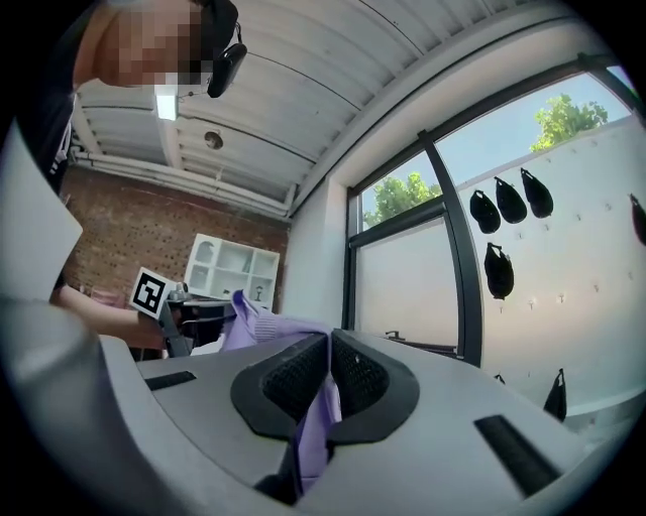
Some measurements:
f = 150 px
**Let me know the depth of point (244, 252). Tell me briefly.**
Relative to the camera, point (244, 252) sits at a depth of 1.72 m.

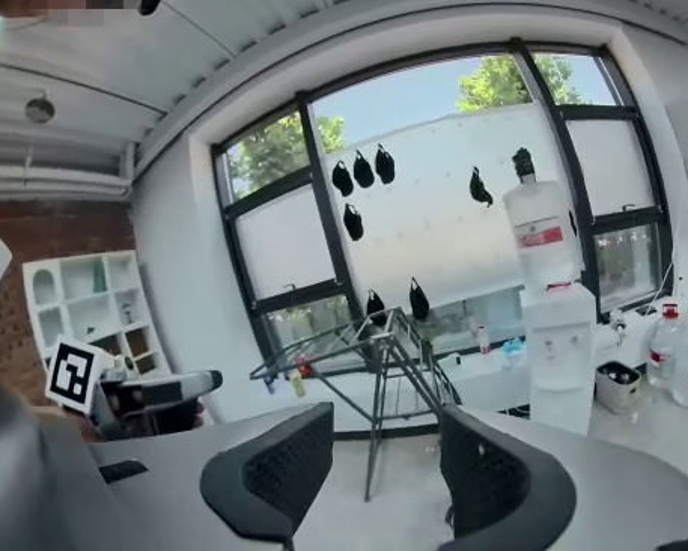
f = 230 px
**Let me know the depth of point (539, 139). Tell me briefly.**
Relative to the camera, point (539, 139) sits at a depth of 1.09 m.

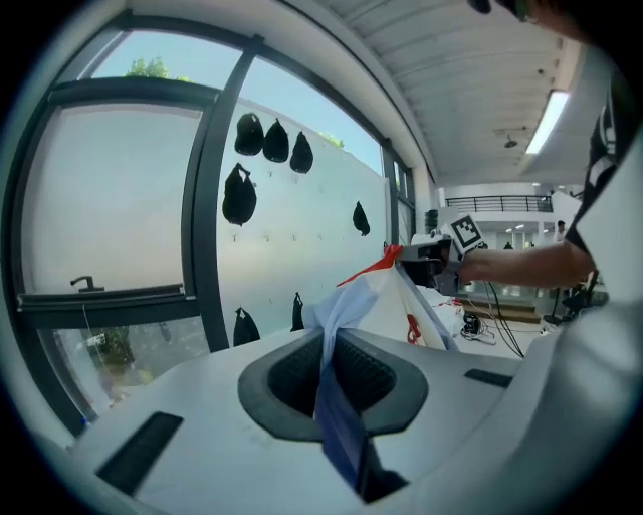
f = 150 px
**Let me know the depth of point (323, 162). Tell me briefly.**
Relative to the camera, point (323, 162) sits at a depth of 0.91 m.

